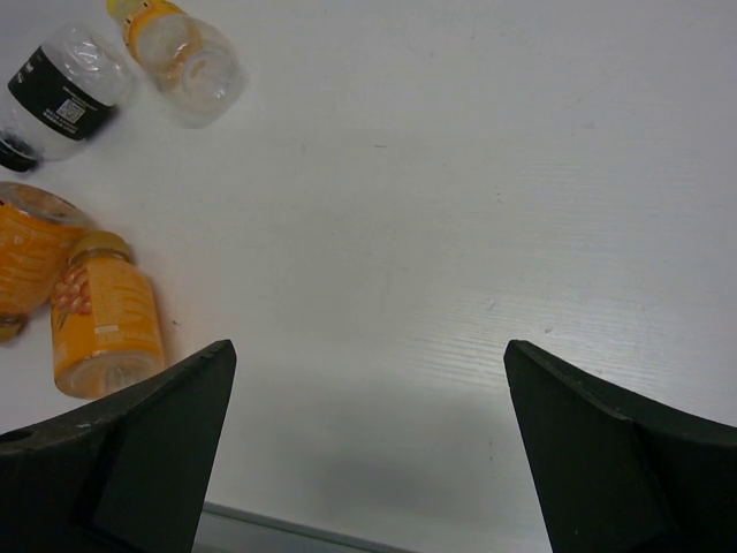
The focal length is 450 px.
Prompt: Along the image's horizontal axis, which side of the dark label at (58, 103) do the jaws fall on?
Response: right

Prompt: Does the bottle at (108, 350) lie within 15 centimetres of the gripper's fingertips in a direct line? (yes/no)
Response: no

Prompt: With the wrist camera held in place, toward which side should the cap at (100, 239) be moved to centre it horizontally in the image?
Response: right

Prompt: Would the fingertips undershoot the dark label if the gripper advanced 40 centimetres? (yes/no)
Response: no

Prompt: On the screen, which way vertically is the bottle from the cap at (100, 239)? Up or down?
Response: down

